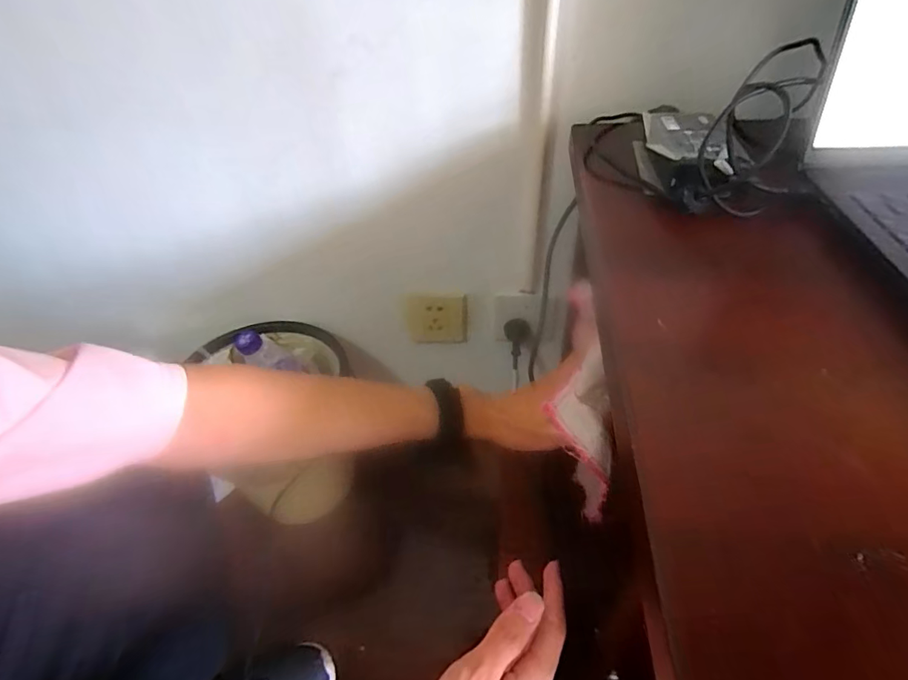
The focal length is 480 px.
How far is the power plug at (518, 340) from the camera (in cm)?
69.5
